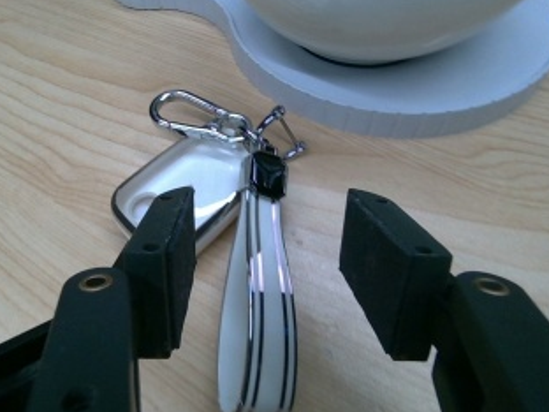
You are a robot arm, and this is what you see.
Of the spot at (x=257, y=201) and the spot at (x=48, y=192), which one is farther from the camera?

the spot at (x=48, y=192)

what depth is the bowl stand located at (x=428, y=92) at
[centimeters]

~17.3 centimeters

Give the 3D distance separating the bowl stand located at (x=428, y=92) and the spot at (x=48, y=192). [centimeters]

~17.3 centimeters

